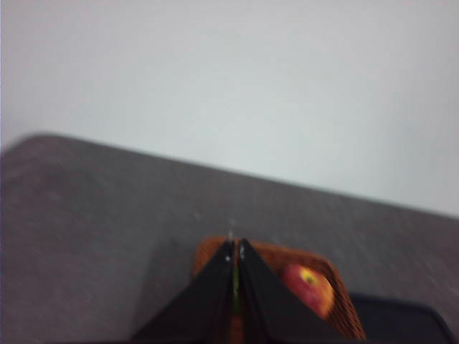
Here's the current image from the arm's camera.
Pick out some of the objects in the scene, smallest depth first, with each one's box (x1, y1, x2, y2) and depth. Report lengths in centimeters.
1. red apple: [282, 264, 334, 319]; 38.7 cm
2. brown basket: [193, 236, 366, 344]; 39.2 cm

